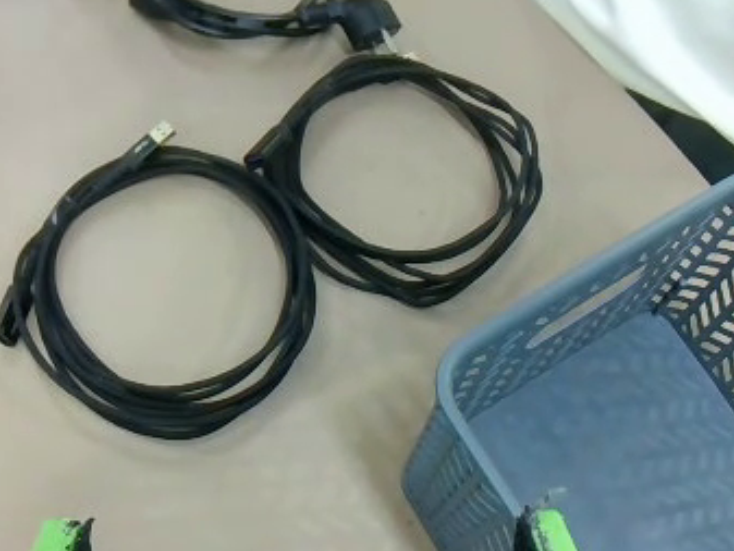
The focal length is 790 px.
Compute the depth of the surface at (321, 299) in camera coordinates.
43.9 cm
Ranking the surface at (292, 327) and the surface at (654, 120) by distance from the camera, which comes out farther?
the surface at (654, 120)
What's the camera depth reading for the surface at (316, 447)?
39.8 cm
